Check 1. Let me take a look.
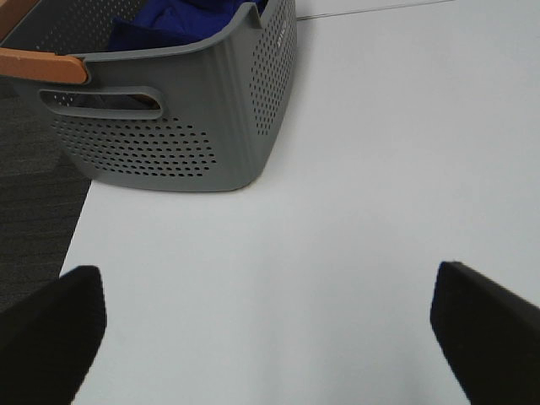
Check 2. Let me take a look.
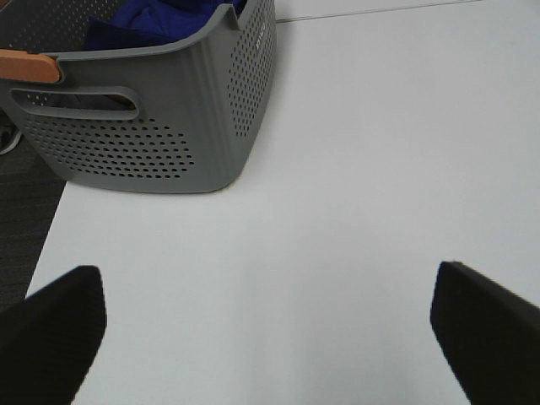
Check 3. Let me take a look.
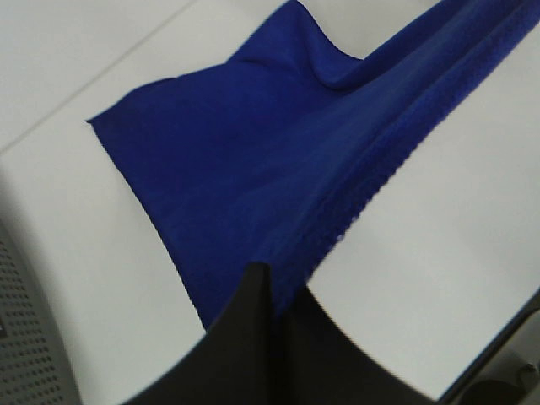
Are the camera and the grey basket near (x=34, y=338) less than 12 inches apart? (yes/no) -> no
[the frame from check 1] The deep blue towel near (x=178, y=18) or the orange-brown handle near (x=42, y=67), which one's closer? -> the orange-brown handle
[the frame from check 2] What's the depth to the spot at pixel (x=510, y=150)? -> 18.5 inches
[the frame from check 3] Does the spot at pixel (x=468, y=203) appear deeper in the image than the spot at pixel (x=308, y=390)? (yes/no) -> yes
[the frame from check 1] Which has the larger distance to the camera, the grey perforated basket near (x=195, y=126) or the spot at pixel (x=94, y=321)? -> the grey perforated basket near (x=195, y=126)
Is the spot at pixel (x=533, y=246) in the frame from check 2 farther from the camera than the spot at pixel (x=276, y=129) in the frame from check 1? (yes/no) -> no
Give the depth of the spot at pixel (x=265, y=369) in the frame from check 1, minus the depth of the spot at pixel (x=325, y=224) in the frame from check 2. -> -3.3 inches
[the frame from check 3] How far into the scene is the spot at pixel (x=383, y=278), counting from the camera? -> 17.8 inches
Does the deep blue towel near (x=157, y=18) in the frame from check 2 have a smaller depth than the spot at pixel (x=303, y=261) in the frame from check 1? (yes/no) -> no
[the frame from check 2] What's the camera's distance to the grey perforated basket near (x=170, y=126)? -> 15.1 inches
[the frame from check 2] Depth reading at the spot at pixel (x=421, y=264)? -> 15.4 inches
